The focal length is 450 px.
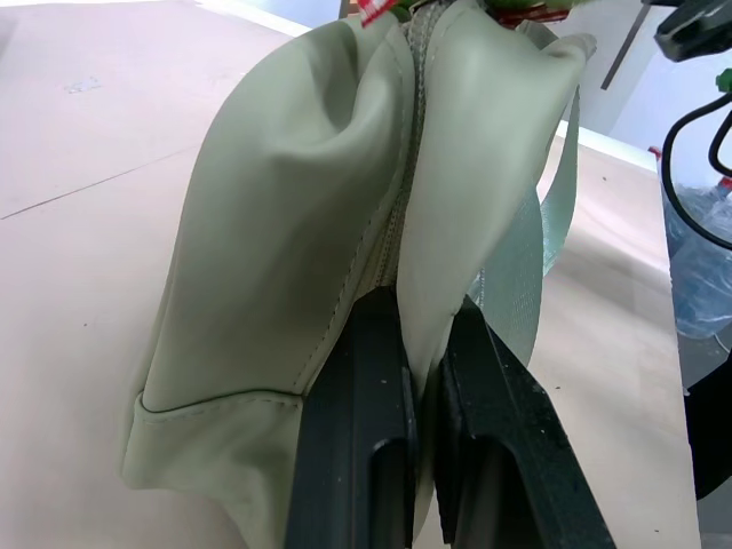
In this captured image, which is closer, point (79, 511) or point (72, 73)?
point (79, 511)

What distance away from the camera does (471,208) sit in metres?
0.067

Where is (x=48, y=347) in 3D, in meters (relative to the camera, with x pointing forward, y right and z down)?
(0.194, -0.140, 0.032)

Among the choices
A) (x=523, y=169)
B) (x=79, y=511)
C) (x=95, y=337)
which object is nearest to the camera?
(x=523, y=169)

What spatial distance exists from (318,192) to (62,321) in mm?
183

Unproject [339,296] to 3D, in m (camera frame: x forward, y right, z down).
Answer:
(0.094, -0.006, 0.005)

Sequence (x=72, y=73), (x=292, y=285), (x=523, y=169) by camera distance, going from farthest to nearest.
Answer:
(x=72, y=73) > (x=292, y=285) > (x=523, y=169)

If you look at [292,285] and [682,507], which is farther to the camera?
[682,507]

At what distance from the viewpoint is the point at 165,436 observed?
10.1cm

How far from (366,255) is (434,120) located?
29 millimetres

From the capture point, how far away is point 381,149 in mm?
83

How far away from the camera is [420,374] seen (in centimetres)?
6.6

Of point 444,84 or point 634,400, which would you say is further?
point 634,400

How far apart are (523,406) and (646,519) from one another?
191mm

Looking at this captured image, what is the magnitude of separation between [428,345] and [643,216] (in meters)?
0.477

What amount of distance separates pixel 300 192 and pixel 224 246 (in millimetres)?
17

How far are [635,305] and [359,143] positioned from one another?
0.315 meters

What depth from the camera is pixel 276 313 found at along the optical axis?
92 millimetres

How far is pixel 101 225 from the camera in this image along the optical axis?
261mm

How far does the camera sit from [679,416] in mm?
248

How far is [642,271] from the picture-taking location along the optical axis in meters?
0.365

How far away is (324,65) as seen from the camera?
0.095 meters

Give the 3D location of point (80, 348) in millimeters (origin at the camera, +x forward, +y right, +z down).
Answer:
(197, -127, 33)
